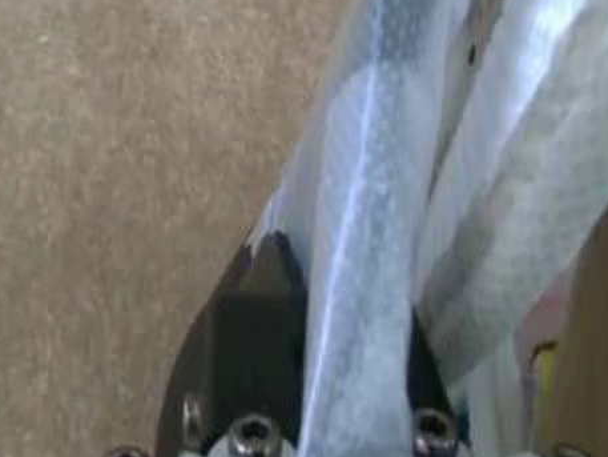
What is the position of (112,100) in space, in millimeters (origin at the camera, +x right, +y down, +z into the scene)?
(-125, -62, 418)

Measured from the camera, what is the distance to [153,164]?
0.408 m

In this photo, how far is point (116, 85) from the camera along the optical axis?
42.3 centimetres

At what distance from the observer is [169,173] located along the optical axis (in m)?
0.409

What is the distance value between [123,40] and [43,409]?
0.198 meters

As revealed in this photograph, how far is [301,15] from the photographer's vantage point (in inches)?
19.17

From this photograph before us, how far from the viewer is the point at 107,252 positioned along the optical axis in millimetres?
378

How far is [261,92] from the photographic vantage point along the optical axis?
17.76 inches

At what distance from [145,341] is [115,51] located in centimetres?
15.9

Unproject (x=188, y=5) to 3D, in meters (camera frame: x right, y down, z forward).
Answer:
(-0.083, -0.118, 0.464)

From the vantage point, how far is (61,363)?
1.135 feet

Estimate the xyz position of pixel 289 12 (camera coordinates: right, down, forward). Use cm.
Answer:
(-1.2, -11.7, 48.4)

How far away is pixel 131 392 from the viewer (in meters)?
0.350

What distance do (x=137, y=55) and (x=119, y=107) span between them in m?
0.035

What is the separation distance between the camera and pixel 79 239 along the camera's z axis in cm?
37.6
